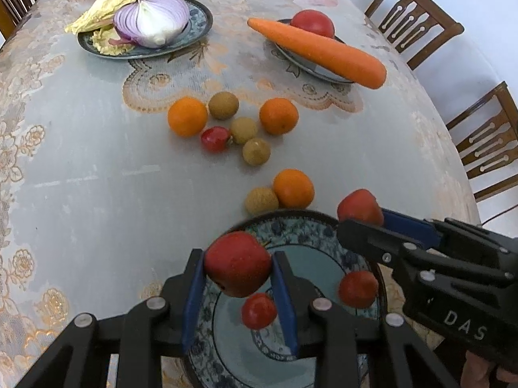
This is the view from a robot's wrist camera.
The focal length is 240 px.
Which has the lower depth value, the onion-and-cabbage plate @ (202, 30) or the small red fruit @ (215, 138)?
small red fruit
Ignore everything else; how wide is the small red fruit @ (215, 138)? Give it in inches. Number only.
1.0
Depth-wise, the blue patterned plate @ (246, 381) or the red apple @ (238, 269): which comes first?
red apple
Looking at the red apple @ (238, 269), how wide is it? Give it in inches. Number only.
1.2
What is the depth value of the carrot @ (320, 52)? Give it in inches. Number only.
9.5
